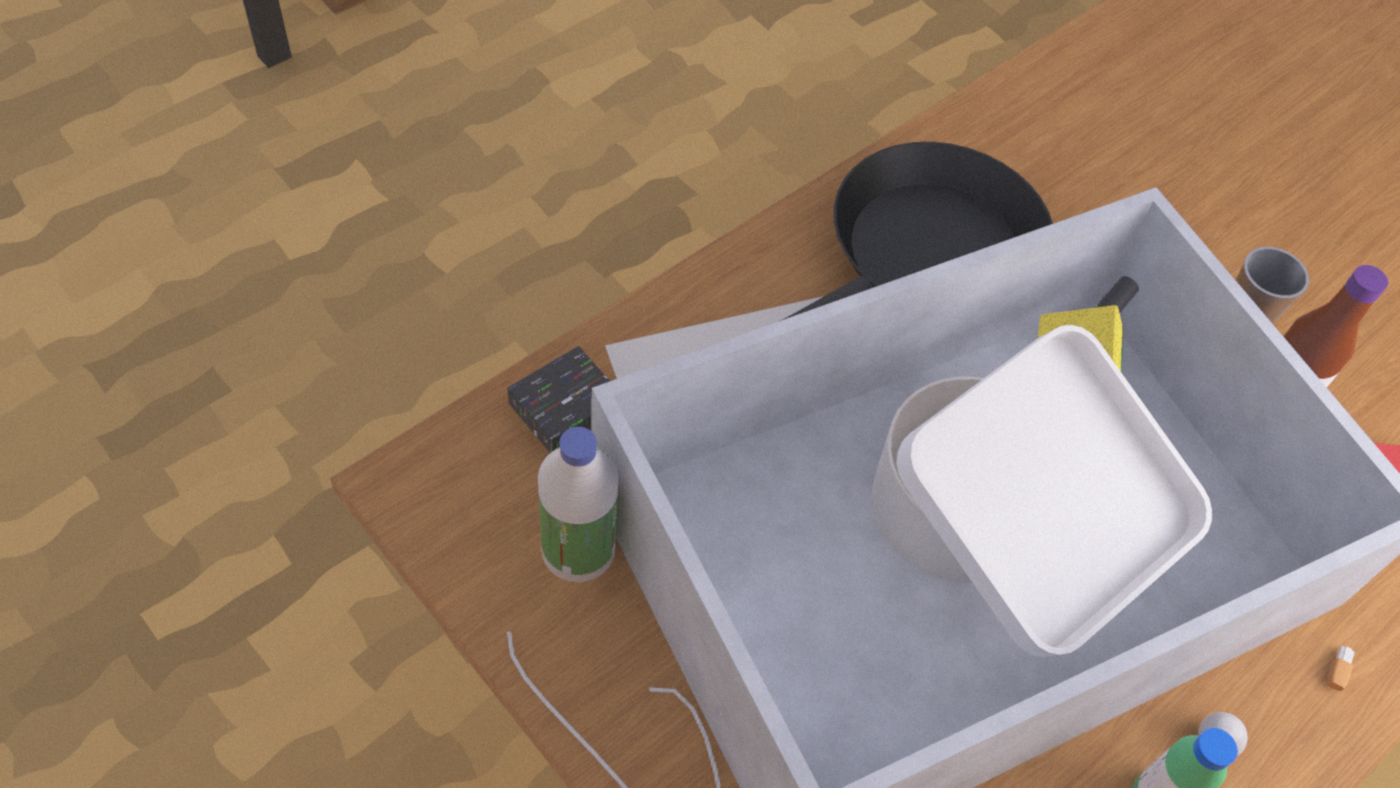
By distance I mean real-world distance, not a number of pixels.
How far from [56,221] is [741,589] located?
4.952ft

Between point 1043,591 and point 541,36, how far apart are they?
171.0 cm

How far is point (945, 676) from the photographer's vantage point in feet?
3.943

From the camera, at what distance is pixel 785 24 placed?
2.569 meters

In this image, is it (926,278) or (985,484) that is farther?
(926,278)

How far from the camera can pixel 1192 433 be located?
4.480ft

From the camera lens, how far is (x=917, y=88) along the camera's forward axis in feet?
8.203

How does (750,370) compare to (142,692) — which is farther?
(142,692)

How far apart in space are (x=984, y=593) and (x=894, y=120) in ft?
4.940

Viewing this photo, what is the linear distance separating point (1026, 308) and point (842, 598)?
368 millimetres

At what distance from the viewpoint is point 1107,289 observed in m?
1.425

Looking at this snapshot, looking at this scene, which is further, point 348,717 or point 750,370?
point 348,717

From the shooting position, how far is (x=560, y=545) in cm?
117.4

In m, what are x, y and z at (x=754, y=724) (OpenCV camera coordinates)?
(0.041, 0.251, 1.023)

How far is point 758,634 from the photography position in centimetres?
121.0

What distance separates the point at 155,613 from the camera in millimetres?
1831

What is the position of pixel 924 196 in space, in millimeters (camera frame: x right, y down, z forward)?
(252, -222, 1514)
